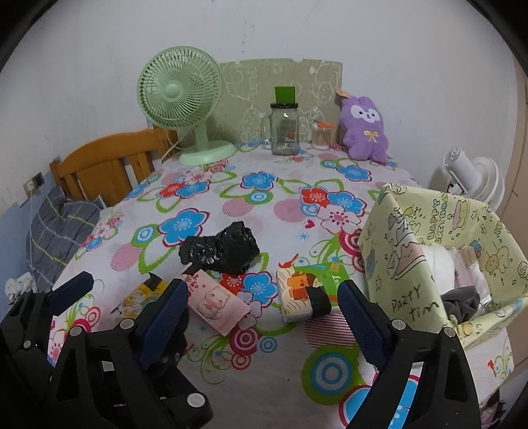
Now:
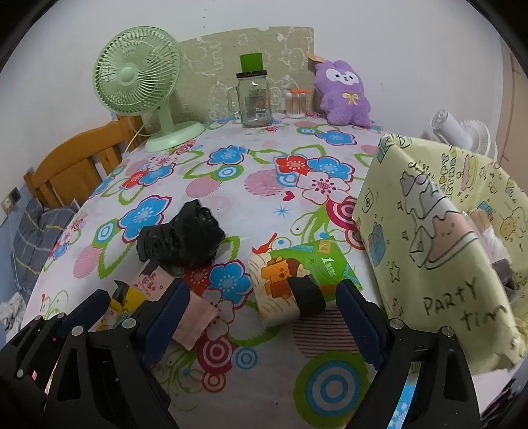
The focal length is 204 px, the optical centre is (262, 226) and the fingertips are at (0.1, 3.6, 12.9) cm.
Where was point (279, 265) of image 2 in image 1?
[300, 277]
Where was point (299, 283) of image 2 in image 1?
[314, 292]
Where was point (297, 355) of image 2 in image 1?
[306, 345]
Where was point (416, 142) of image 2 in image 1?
[411, 189]
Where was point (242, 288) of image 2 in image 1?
[269, 292]
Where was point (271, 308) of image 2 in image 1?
[292, 306]
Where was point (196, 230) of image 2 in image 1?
[240, 245]
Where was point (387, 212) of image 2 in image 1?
[379, 240]
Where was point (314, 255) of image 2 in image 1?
[326, 272]
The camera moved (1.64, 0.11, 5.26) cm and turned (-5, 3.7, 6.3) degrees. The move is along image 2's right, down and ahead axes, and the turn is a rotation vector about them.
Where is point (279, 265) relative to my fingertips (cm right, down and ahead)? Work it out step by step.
Match in image 1: (300, 277)
Lens distortion: too large to triangulate
Estimated depth ~ 13.9 cm
Right of the camera = (x - centre x) * depth / focal length = (279 - 262) * 13.9 / 204 = 1.2 cm
Down from the camera = (y - centre y) * depth / focal length = (265 - 226) * 13.9 / 204 = 2.7 cm
Offset = (right, down, depth) - fingertips = (1.2, 2.7, 13.9) - (0.1, 3.6, 12.9) = (1.1, -0.9, 1.0) cm
Would closing now pinch that exact spot? maybe
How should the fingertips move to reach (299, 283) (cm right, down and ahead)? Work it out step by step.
Match in image 1: (314, 292)
Lens distortion: too large to triangulate
Estimated depth ~ 12.8 cm
Right of the camera ~ 2.4 cm
Down from the camera ~ 3.8 cm
Offset = (right, down, depth) - fingertips = (2.4, 3.8, 12.8) - (0.1, 3.6, 12.9) = (2.3, 0.2, -0.1) cm
Would closing now pinch that exact spot? maybe
